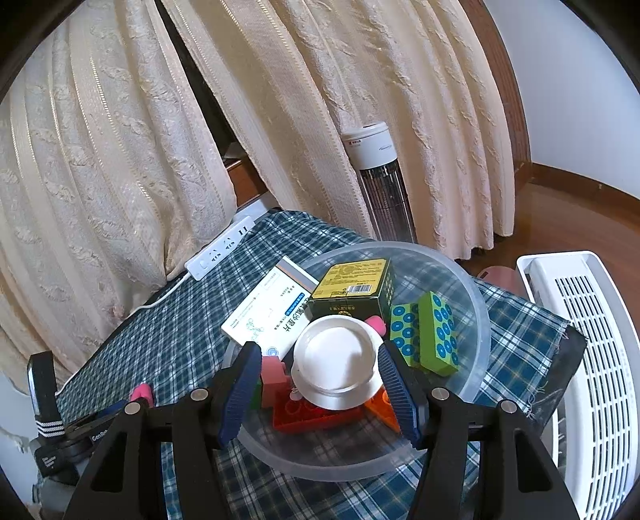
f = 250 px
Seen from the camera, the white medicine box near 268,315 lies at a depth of 22.7 cm.
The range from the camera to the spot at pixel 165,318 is 42.4 cm.
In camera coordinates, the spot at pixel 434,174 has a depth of 69.6 cm.
